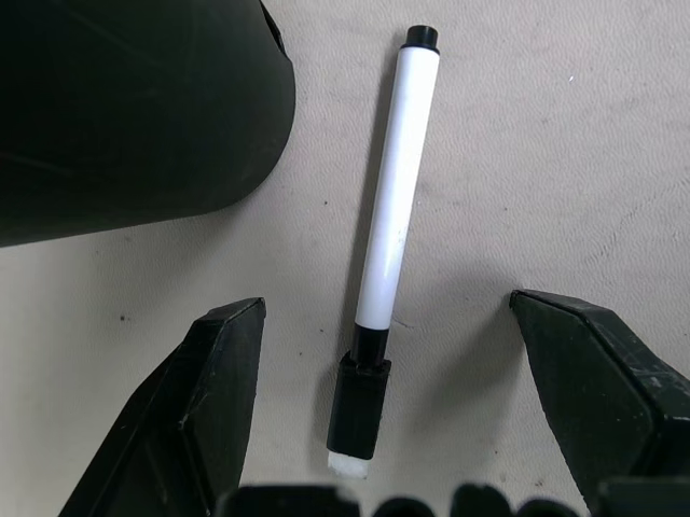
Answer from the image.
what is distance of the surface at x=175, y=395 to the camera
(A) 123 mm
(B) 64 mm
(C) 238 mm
(B)
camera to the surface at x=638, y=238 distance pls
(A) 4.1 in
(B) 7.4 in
(A)
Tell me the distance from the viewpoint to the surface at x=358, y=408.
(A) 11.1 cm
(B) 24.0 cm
(A)
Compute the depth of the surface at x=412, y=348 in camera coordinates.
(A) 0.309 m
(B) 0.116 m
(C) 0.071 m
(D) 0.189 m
(B)
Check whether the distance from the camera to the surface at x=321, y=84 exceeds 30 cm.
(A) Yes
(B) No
(B)
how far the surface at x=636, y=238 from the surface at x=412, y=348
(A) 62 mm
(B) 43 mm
(A)
